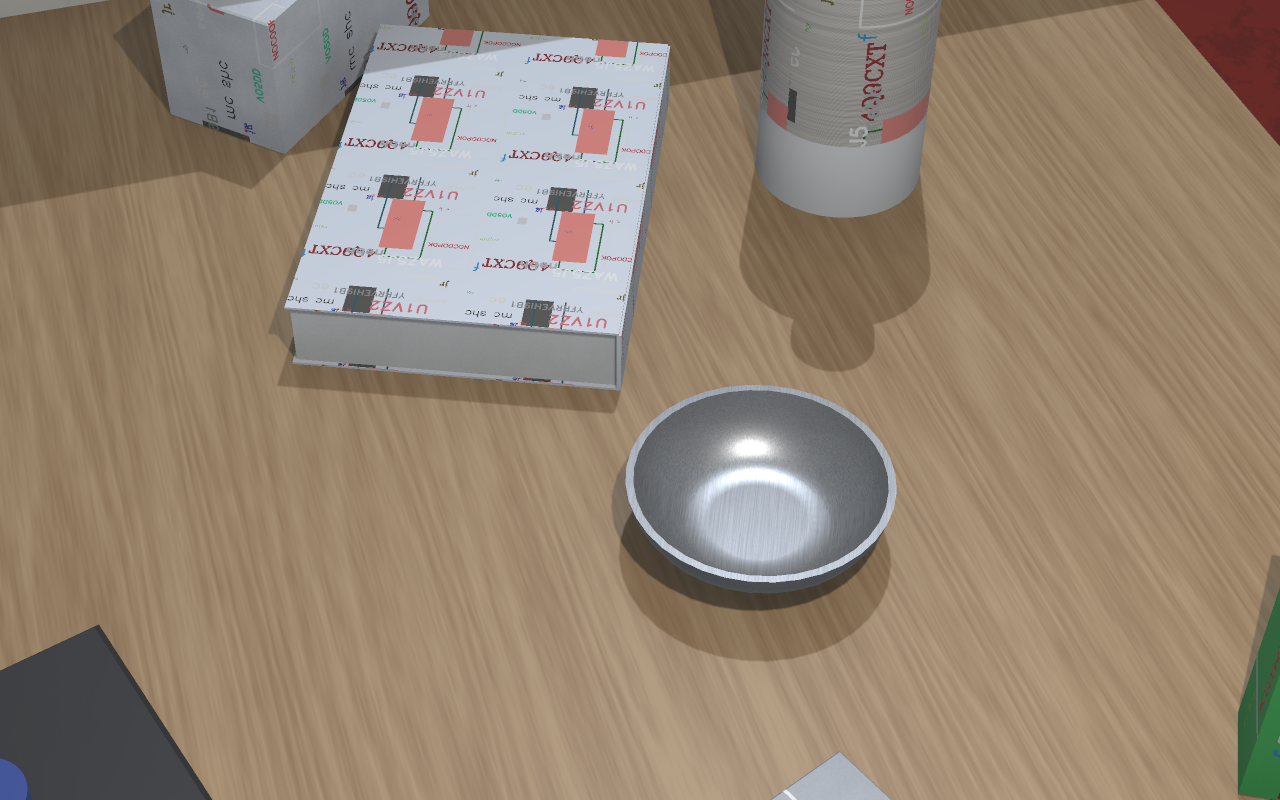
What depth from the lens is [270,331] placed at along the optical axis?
0.908 meters

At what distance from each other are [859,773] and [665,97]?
0.396 meters

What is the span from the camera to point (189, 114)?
100.8cm

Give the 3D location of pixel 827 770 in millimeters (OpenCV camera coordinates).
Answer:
(63, 124, 716)

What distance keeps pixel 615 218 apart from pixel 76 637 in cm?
34.7

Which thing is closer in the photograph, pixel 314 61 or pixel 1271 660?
pixel 1271 660

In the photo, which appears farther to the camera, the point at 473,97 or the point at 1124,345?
the point at 473,97

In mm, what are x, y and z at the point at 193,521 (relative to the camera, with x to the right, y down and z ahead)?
(-174, 47, 830)

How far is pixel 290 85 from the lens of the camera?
97.7cm

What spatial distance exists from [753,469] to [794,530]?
0.035 meters

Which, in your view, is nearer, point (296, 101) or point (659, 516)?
point (659, 516)

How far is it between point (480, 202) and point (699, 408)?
15.0cm

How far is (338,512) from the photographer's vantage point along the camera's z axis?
834 mm

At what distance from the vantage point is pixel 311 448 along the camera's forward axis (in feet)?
2.817

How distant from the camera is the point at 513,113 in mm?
966

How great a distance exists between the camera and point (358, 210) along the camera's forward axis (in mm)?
916

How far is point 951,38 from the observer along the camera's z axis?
1.065 m
